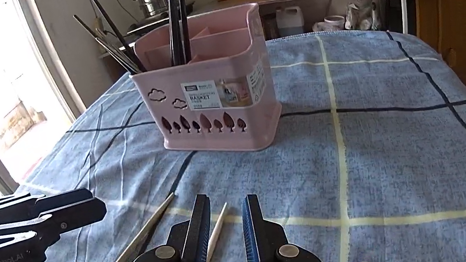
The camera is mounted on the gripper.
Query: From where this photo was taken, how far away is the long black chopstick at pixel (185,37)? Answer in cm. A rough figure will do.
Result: 23 cm.
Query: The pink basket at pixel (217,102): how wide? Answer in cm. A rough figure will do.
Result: 15 cm.
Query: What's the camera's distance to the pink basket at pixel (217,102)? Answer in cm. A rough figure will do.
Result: 25 cm.
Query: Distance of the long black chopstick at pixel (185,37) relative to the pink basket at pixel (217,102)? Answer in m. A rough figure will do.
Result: 0.07 m.
